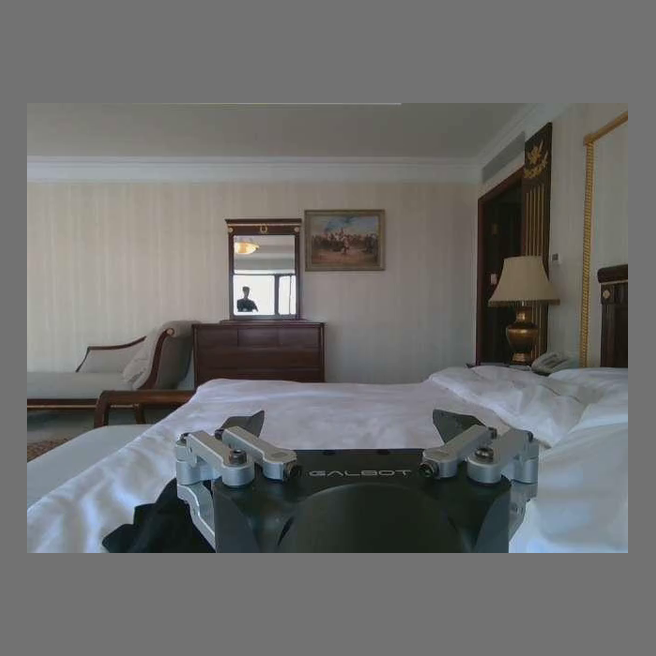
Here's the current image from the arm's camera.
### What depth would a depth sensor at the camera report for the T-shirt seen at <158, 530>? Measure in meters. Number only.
0.44

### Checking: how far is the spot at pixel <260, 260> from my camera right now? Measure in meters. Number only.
3.63

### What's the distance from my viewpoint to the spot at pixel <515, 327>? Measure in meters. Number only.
2.45

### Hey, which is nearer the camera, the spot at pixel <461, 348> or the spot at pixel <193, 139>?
spot at pixel <193, 139>

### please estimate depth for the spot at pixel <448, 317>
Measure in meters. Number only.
3.75

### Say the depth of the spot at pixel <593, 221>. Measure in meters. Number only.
2.12

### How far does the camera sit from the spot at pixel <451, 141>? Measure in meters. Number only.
3.29

